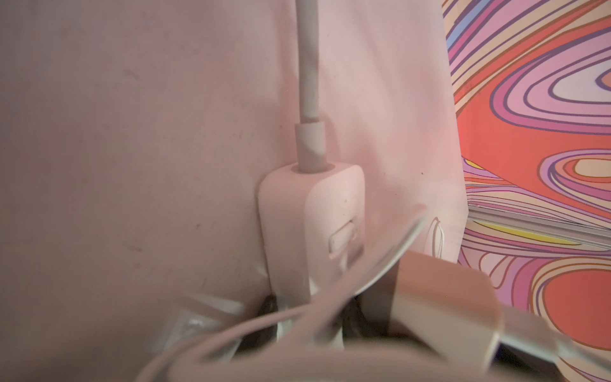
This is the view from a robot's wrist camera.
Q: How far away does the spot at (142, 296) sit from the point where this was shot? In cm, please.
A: The depth is 6.1 cm.
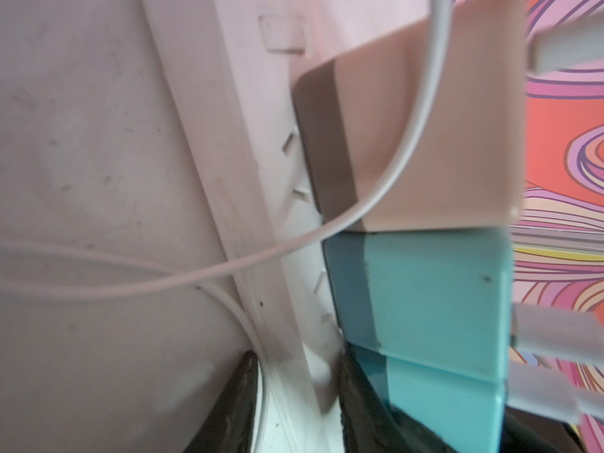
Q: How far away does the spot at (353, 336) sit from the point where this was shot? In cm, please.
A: The depth is 8.6 cm.
